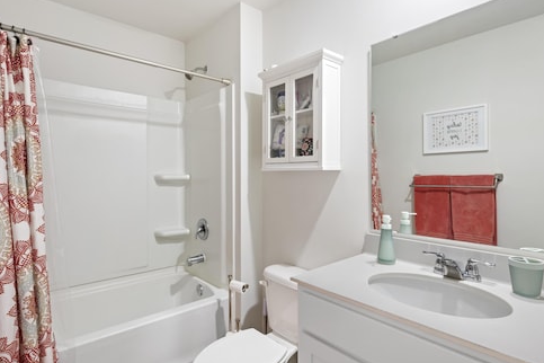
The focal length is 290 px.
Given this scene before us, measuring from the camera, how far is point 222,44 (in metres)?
2.11

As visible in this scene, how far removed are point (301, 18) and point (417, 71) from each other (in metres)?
0.83

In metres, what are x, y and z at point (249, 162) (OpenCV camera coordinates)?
(-0.16, -0.13, 2.01)

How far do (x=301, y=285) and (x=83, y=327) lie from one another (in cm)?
163

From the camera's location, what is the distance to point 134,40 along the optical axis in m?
2.22

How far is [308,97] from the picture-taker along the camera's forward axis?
160 cm

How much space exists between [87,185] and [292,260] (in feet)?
4.91

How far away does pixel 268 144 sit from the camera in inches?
68.9

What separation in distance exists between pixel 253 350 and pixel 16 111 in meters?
1.53

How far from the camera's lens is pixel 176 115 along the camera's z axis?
2.35 m

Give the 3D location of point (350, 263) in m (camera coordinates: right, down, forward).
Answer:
(0.36, 0.37, 1.35)

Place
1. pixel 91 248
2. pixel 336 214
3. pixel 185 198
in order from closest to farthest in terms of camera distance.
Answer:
1. pixel 336 214
2. pixel 91 248
3. pixel 185 198

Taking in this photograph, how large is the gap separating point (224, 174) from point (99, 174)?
0.89 meters

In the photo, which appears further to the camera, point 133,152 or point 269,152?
point 133,152

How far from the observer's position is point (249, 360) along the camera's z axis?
132 cm

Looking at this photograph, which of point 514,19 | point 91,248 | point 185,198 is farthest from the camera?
point 185,198

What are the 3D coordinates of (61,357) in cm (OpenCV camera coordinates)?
(-98, 82, 128)

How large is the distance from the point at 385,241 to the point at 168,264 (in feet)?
5.62

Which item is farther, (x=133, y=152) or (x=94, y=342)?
(x=133, y=152)

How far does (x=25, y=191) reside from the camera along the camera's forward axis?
119cm

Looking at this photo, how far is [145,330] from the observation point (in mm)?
1555

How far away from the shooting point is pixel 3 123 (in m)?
1.15
